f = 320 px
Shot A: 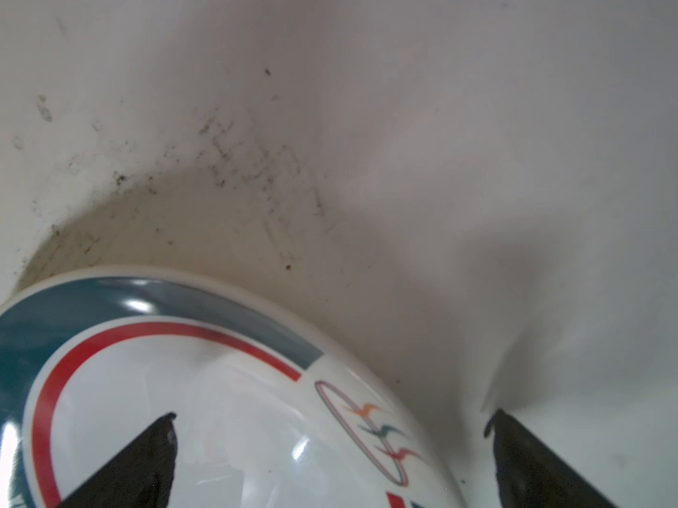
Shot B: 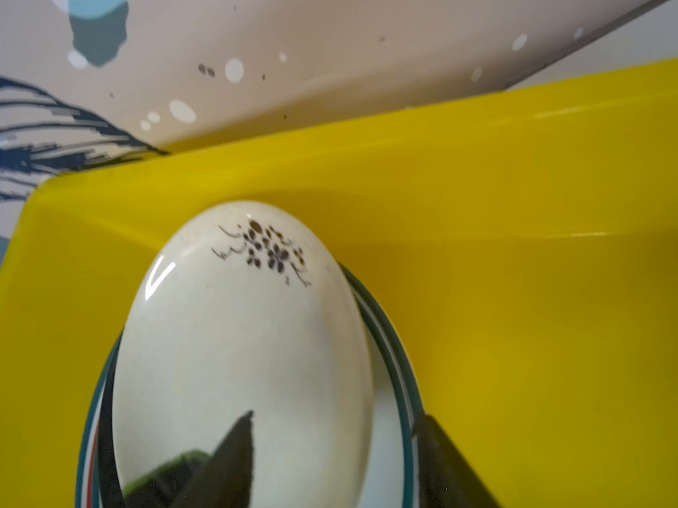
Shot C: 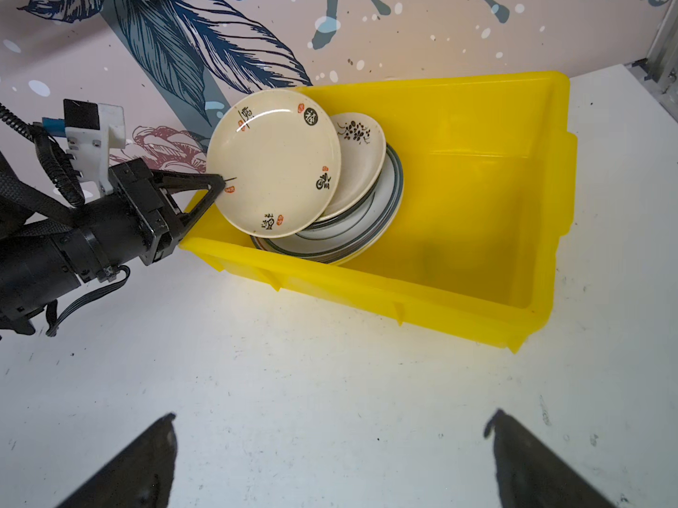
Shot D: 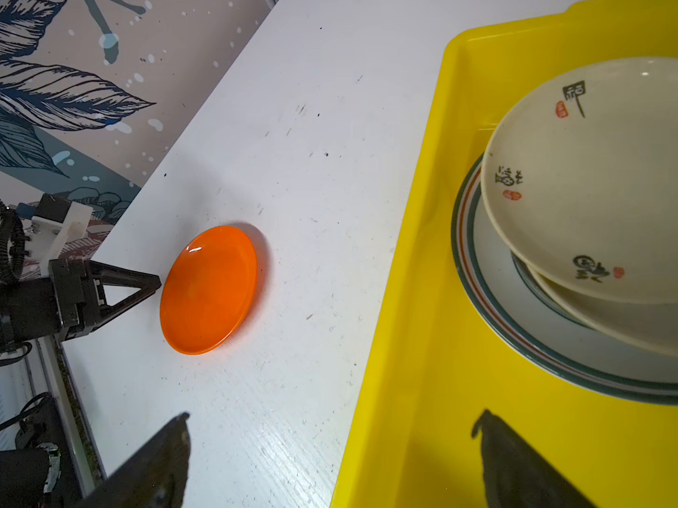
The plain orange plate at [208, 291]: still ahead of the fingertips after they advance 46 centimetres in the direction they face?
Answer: no
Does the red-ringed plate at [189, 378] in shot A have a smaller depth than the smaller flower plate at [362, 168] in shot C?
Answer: yes
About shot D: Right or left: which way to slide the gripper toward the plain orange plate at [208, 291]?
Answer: left
